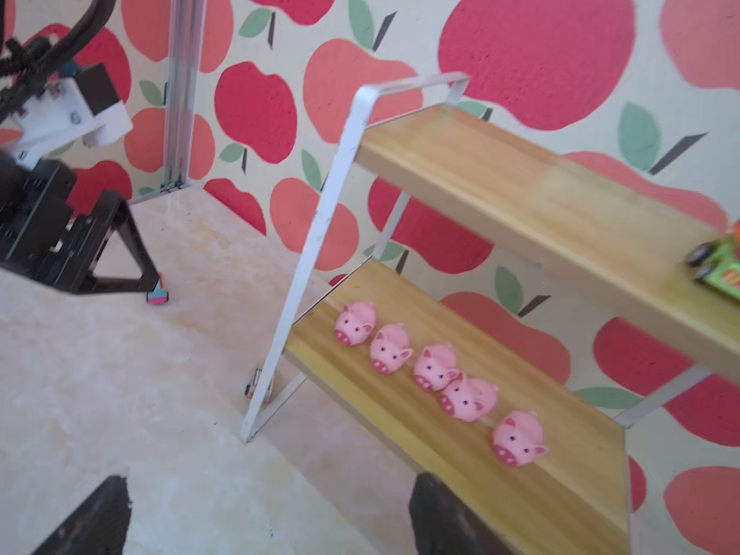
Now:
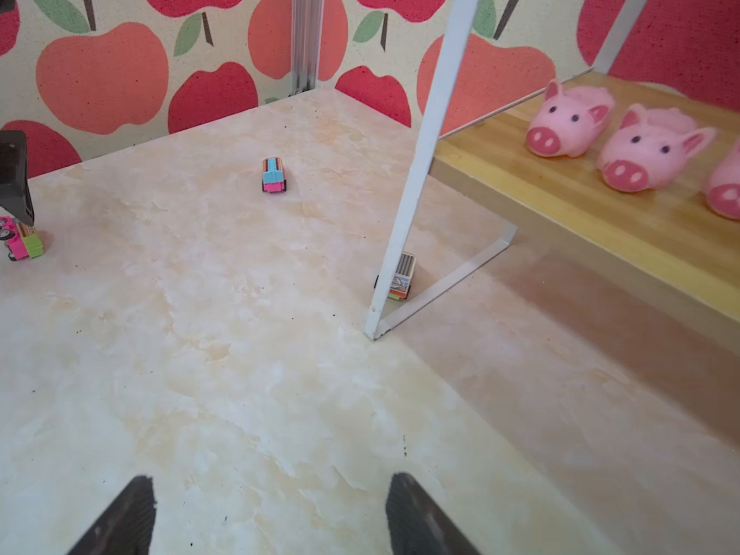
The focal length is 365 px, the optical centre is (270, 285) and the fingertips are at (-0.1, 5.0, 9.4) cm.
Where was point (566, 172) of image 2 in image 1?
[353, 357]
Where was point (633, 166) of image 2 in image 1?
[382, 363]
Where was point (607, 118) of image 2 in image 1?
[371, 329]
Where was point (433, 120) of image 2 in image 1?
[290, 308]
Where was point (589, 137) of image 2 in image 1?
[363, 338]
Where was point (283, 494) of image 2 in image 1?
out of view
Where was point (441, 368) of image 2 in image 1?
[293, 458]
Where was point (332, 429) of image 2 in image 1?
[220, 528]
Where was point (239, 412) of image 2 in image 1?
[143, 531]
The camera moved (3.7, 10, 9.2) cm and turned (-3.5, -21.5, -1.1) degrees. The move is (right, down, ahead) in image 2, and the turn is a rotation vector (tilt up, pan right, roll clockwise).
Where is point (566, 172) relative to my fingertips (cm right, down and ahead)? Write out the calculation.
In image 1: (353, 357)
Lens distortion: small, but non-square pixels can throw off triangulation
Depth by eye: about 19.0 cm
Right of the camera: about 15.4 cm
Down from the camera: about -5.5 cm
From the fingertips = (right, down, depth) - fingertips = (15.4, -5.5, 19.0) - (-0.1, 5.0, 9.4) = (15.5, -10.5, 9.6) cm
Is that point where the fingertips would close? no
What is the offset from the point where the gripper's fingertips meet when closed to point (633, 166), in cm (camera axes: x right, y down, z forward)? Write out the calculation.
In image 1: (382, 363)
Lens distortion: small, but non-square pixels can throw off triangulation
Depth by eye: about 16.8 cm
Right of the camera: about 16.8 cm
Down from the camera: about -5.1 cm
From the fingertips = (right, down, depth) - fingertips = (16.8, -5.1, 16.8) - (-0.1, 5.0, 9.4) = (16.9, -10.1, 7.4) cm
Is that point where the fingertips would close? no
